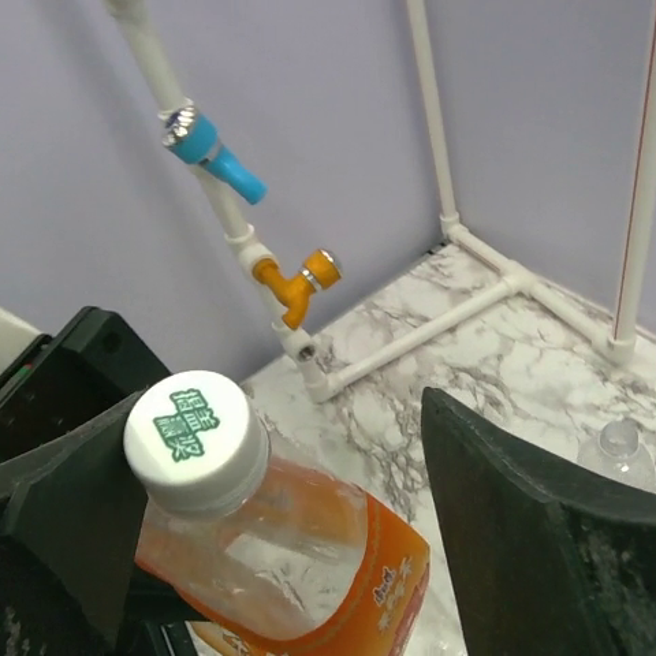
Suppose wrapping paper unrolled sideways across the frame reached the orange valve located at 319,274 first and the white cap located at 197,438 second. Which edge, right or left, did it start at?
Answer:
Right.
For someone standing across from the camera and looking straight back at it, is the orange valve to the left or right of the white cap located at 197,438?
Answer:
Left.
